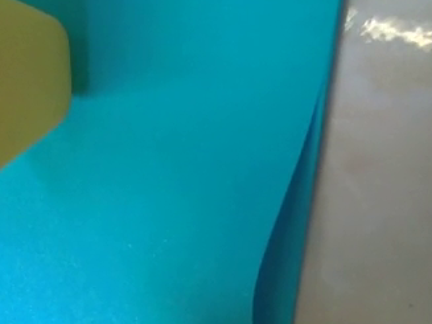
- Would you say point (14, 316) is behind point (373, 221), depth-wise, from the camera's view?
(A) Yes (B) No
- (A)
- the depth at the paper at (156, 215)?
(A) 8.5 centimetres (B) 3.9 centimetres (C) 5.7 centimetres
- (A)
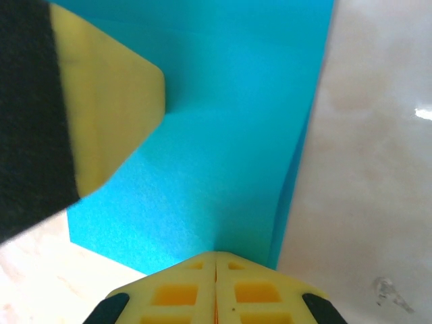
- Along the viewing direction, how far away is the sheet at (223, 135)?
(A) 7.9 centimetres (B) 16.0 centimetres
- (A)
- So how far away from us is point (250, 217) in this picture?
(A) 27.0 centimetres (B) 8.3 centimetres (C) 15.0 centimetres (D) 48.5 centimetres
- (B)
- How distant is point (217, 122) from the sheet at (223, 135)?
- 0.4 centimetres.
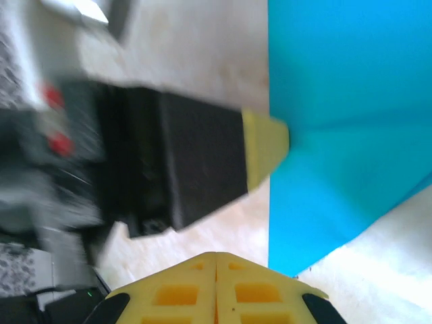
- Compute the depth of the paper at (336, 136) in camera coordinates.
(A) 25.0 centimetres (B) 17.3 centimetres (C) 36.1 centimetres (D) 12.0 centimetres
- (D)
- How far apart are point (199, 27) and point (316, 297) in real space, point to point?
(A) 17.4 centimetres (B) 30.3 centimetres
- (A)
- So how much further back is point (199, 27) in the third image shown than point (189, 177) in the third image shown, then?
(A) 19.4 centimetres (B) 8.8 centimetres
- (B)
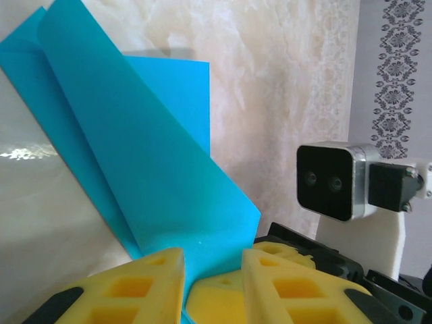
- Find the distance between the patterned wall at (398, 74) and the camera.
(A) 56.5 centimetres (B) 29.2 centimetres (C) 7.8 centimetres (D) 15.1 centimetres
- (A)
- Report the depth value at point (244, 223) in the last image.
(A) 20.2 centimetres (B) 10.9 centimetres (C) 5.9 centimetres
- (B)
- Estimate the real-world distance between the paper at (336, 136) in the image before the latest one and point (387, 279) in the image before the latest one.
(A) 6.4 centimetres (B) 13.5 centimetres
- (A)
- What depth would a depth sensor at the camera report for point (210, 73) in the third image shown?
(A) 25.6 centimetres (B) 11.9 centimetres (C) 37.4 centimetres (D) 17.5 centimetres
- (D)
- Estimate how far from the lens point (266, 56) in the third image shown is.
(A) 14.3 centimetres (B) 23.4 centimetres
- (A)
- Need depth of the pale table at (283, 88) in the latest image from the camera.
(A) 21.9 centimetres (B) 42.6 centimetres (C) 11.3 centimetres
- (A)
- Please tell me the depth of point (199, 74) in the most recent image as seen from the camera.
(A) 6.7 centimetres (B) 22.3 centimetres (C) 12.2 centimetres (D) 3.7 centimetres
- (C)
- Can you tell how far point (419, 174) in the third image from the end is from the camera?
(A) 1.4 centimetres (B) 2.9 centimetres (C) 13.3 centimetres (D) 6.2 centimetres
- (D)
